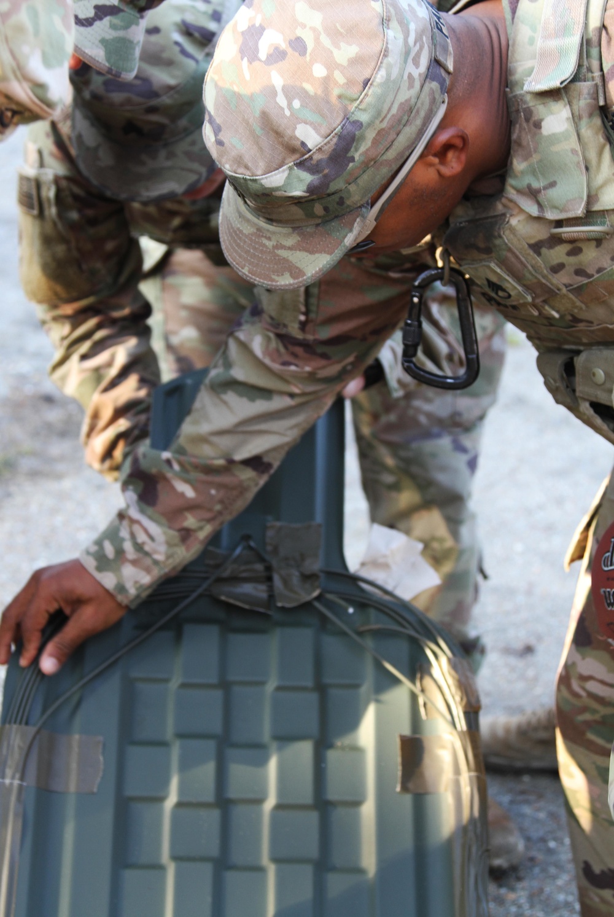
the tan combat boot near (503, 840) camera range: 1.9 m.
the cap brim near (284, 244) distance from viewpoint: 1.5 m.
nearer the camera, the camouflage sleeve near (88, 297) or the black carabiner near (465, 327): The black carabiner.
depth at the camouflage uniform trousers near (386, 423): 2.2 m.
